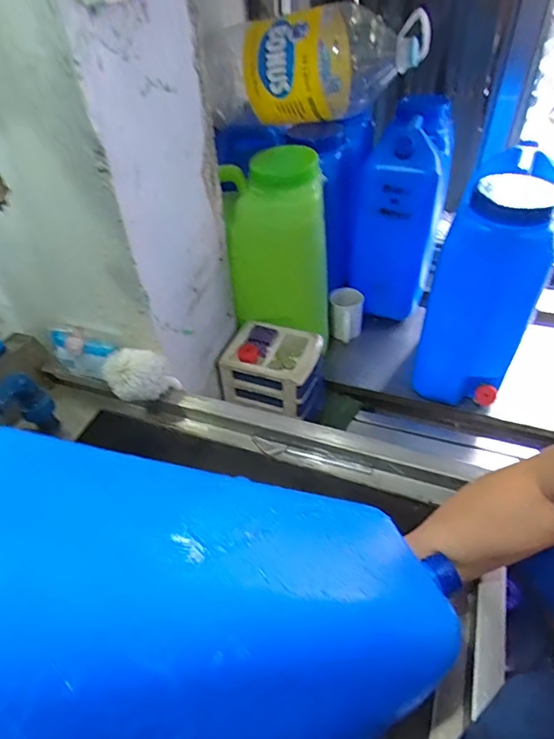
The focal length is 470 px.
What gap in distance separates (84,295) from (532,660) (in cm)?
98.0

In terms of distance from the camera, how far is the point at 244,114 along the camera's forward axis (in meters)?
1.09

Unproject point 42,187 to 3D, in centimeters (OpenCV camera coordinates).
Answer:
(-27.4, -21.3, 54.9)

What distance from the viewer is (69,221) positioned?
1.872 ft

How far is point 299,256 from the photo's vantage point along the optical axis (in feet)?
2.89

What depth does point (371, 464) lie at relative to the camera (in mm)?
596

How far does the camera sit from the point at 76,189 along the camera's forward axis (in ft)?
1.75

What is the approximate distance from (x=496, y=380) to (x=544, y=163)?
396 millimetres

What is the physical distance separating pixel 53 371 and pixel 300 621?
0.59 m

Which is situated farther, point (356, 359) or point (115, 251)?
point (356, 359)

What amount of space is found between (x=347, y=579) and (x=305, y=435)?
296 millimetres

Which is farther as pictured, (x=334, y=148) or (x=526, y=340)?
(x=526, y=340)

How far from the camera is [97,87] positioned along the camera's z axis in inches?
18.26

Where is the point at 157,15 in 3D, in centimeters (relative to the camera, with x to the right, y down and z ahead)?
(-13.4, -39.8, 52.7)

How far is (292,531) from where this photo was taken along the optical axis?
1.109ft

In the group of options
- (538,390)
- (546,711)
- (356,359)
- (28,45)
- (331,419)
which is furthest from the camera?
(538,390)

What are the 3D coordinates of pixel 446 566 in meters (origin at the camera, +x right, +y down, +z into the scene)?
(0.156, 0.181, 0.432)

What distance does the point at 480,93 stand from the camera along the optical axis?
1420 mm

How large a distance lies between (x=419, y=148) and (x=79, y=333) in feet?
2.39

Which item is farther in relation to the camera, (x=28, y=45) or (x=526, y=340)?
(x=526, y=340)

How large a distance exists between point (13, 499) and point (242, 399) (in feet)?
2.20

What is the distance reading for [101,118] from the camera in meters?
0.48

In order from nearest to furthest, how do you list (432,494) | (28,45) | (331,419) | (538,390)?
(28,45), (432,494), (331,419), (538,390)
